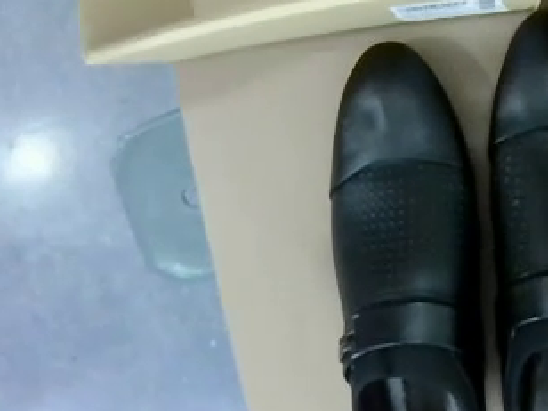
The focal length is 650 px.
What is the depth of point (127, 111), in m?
1.408
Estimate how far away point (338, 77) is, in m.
0.376
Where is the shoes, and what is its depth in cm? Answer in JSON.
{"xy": [408, 260], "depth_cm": 33.1}
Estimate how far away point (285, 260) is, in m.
0.426
